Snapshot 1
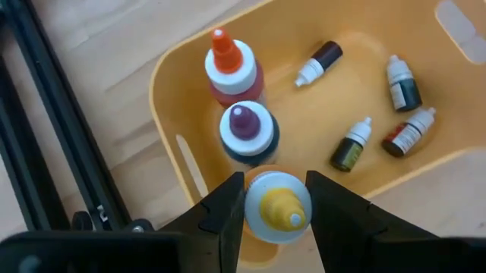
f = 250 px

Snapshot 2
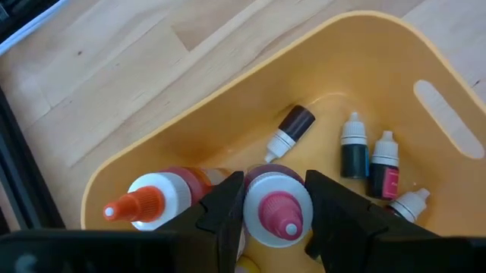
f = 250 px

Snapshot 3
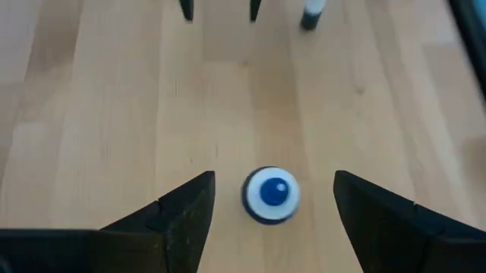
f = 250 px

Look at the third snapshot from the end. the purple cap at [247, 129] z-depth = 11 centimetres
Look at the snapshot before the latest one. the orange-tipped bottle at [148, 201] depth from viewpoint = 10 centimetres
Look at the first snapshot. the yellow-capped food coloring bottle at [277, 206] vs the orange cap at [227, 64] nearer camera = the yellow-capped food coloring bottle
